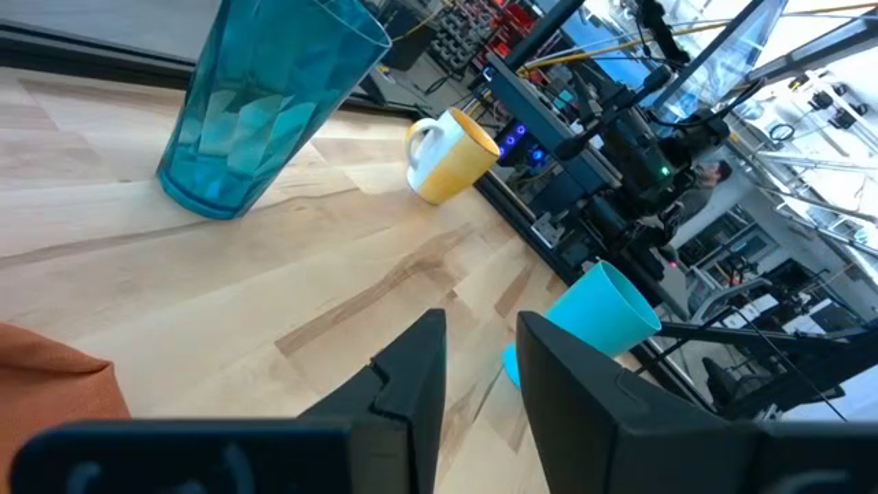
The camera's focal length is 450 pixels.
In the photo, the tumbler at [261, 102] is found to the left of the gripper.
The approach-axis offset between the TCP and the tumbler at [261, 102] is 0.18 meters.
